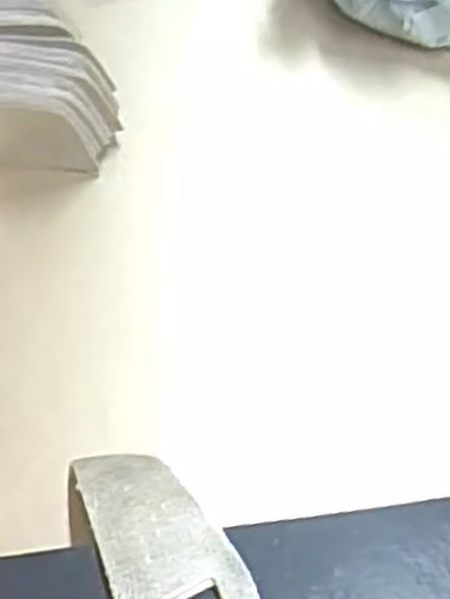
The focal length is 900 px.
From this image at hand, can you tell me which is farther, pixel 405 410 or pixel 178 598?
pixel 405 410

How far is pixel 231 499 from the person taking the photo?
36.0 centimetres

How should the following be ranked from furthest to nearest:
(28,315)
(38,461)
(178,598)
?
(28,315)
(38,461)
(178,598)

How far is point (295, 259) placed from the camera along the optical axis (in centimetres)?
46.2

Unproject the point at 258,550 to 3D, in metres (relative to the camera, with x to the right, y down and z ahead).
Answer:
(0.013, 0.098, 0.346)

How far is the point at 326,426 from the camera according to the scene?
39.7 centimetres

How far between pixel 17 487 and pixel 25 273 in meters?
0.111

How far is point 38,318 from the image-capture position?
421 mm

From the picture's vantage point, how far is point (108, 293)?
43.2 centimetres

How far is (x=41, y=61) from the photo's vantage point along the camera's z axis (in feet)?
1.484

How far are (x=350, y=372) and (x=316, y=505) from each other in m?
0.078

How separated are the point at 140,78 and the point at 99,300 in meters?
0.166

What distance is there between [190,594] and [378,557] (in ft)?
0.247

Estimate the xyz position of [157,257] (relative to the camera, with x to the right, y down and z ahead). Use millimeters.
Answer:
(-34, -20, 446)

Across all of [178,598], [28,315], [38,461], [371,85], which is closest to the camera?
[178,598]

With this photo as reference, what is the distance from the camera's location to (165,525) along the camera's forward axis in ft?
1.131

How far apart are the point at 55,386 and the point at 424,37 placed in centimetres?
29.9

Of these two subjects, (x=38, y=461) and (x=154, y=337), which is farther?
(x=154, y=337)

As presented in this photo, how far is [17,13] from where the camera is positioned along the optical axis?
47.2cm

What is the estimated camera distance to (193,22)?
1.821ft

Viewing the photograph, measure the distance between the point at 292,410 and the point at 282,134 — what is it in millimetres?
183

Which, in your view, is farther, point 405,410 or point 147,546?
point 405,410

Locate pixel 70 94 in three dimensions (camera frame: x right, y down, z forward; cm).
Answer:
(-7.8, -10.2, 45.4)
